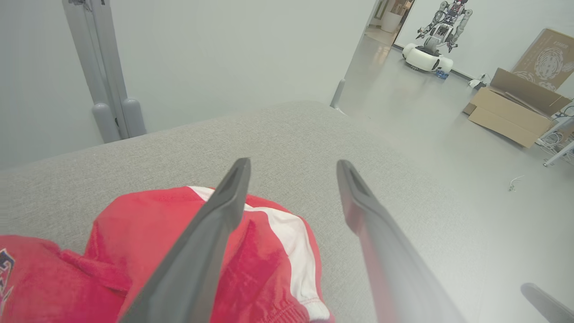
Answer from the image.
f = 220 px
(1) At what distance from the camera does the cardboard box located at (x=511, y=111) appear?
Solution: In camera coordinates, the cardboard box located at (x=511, y=111) has a depth of 1.93 m.
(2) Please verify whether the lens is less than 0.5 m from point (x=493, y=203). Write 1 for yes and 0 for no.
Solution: 0
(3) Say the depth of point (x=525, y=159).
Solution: The depth of point (x=525, y=159) is 1.82 m.
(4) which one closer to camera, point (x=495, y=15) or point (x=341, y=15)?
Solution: Between point (x=495, y=15) and point (x=341, y=15), the lens is nearest to point (x=341, y=15).
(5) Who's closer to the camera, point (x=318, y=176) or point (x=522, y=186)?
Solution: In this photo, of point (x=318, y=176) and point (x=522, y=186), the one closer to the camera is point (x=318, y=176).
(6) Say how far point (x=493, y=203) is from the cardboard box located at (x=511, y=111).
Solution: Measured point to point, point (x=493, y=203) and the cardboard box located at (x=511, y=111) are 1.27 m apart.
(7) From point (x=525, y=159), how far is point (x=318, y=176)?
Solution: The 3D distance between point (x=525, y=159) and point (x=318, y=176) comes to 2.51 m.
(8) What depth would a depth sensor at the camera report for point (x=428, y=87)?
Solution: Point (x=428, y=87) appears at a camera distance of 2.56 m.
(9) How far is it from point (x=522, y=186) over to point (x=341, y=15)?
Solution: The segment joining point (x=522, y=186) and point (x=341, y=15) has a length of 1.77 m.
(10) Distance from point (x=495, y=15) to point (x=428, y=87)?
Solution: The 3D distance between point (x=428, y=87) and point (x=495, y=15) comes to 1.22 m.
